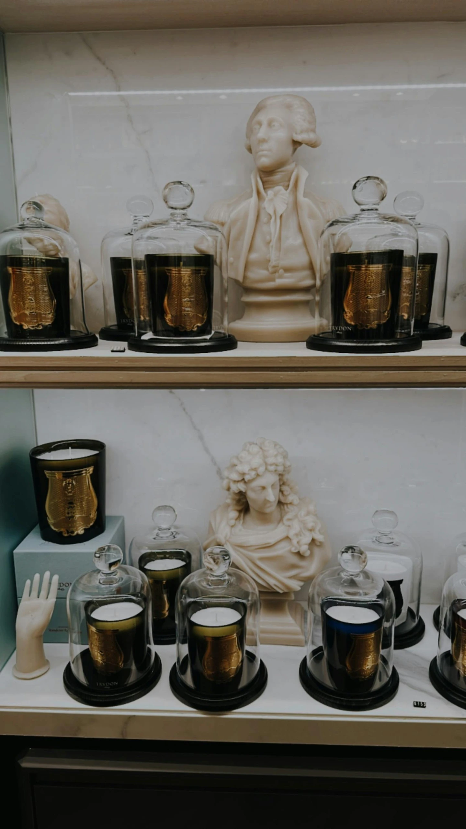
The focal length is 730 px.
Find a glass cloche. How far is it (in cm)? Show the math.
Position in the image: (367, 279)
Edges: (361, 351), (373, 176)
Size in the image = √((373 - 361)² + (351 - 176)²) = 175 px
Physical size ≈ 21.9 cm
Distance from the camera = focal length · physical size / size in the image = 730 · 21.9 / 175 = 91.4 cm
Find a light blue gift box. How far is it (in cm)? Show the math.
Position in the image: (61, 565)
Edges: (18, 604), (108, 515)
Size in the image = √((108 - 18)² + (604 - 515)²) = 127 px
Physical size ≈ 18.5 cm
Distance from the camera = focal length · physical size / size in the image = 730 · 18.5 / 127 = 106.3 cm
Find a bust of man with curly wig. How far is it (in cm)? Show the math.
Position in the image: (268, 521)
Edges: (243, 446), (291, 597)
Size in the image = √((291 - 243)² + (597 - 446)²) = 158 px
Physical size ≈ 23.5 cm
Distance from the camera = focal length · physical size / size in the image = 730 · 23.5 / 158 = 108.6 cm
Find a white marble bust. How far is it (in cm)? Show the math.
Position in the image: (275, 225)
Edges: (270, 340), (282, 95)
Size in the image = √((282 - 270)² + (340 - 95)²) = 245 px
Physical size ≈ 33.0 cm
Distance from the camera = focal length · physical size / size in the image = 730 · 33.0 / 245 = 98.3 cm
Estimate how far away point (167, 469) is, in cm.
119.7
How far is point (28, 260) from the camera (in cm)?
90.7
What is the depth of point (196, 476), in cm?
119.8
